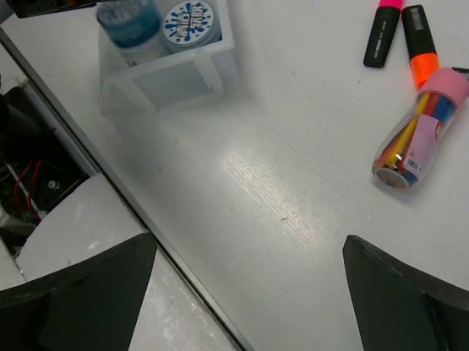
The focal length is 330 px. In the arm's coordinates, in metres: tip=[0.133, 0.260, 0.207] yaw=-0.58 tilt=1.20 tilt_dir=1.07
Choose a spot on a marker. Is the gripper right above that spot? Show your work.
Marker: pixel (381, 41)
Where the gripper would land: (297, 279)
Offset right in the picture: about 0.106 m
Offset up in the picture: about 0.257 m
Picture right, in the arm's axes = (cos(yaw), sin(yaw)) = (cos(-0.58), sin(-0.58)) = (0.836, -0.548)
Picture up, in the arm's axes = (-sin(yaw), cos(yaw)) = (0.548, 0.836)
Move = offset right * picture right + offset up * picture up = 0.106 * (0.836, -0.548) + 0.257 * (0.548, 0.836) = (0.229, 0.157) m
New position = tip + move = (0.133, 0.260) + (0.229, 0.157) = (0.362, 0.417) m
Distance to move = sqrt(0.229^2 + 0.157^2) = 0.278 m
Lined up (within 0.02 m)? 0.278 >= 0.02, so no
